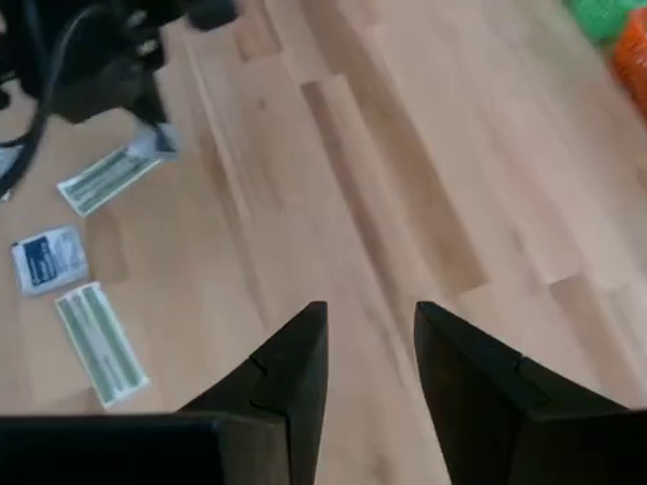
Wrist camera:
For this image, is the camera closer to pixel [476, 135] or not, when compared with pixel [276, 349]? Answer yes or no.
No
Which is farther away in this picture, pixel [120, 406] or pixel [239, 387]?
pixel [120, 406]
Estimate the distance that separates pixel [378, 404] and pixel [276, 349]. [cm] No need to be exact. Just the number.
27
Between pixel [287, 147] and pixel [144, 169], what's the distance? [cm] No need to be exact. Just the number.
12
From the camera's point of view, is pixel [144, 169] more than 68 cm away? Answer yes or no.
No
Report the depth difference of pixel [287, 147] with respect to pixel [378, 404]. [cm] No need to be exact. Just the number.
7
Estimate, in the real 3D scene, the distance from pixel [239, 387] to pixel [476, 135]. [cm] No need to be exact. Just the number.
39
